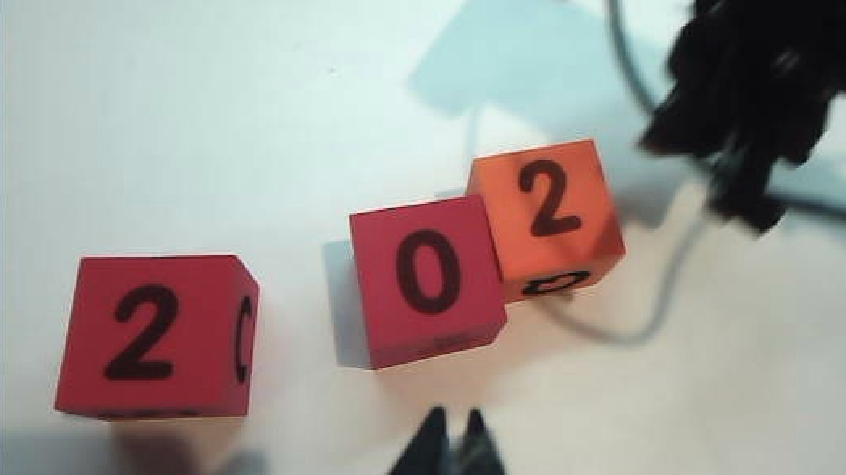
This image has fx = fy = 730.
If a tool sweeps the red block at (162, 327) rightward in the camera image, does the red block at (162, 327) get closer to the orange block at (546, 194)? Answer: yes
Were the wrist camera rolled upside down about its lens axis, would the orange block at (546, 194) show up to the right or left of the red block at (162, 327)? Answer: left
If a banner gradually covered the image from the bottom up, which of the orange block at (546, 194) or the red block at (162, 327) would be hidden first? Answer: the red block
